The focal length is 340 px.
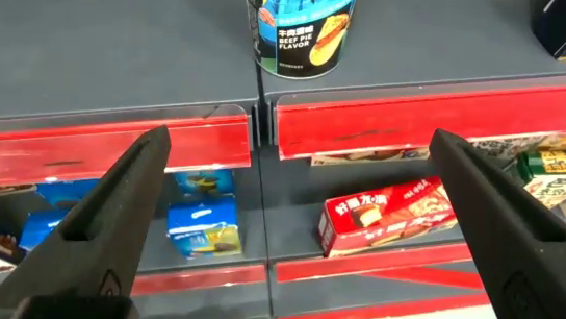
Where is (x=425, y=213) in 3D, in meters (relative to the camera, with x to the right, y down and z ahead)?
(0.202, 0.076, 0.489)

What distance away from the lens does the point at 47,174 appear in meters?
0.23

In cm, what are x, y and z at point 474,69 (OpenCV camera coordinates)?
(13.0, -6.1, 23.0)

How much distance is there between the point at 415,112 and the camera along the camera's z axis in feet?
0.78

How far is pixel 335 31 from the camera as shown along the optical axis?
0.662 ft

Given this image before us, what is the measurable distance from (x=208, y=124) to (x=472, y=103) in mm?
182

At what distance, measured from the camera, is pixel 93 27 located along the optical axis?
0.830 ft

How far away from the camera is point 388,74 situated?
0.23 metres

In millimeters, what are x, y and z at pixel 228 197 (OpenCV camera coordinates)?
(-76, 53, 475)

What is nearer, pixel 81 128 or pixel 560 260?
pixel 560 260

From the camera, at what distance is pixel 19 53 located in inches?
9.41

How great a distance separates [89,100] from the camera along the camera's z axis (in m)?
0.22

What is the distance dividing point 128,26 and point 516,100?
28.8 centimetres

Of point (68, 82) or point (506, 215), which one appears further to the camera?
point (68, 82)

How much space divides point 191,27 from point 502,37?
229mm

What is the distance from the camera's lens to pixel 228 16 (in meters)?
0.26

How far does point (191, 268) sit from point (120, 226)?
48.1 centimetres

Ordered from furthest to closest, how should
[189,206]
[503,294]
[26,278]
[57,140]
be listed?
[189,206]
[57,140]
[503,294]
[26,278]

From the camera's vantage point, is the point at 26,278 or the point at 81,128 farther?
the point at 81,128

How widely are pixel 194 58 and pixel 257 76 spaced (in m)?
0.05

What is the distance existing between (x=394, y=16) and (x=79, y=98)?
0.23 m

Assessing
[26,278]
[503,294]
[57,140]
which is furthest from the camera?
[57,140]

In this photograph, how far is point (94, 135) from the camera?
0.720 ft
